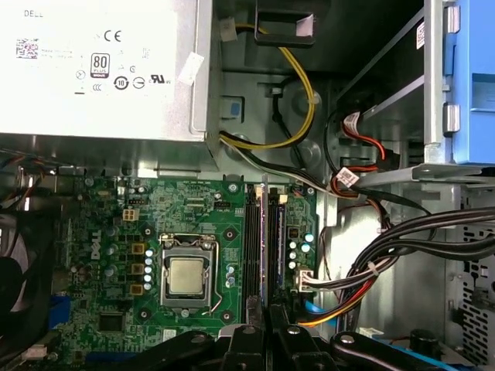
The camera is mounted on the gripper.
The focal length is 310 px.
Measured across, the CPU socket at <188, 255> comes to 1.8 in.
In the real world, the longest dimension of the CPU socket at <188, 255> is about 2.6 in.
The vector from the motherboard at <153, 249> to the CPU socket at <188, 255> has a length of 1.3 in.
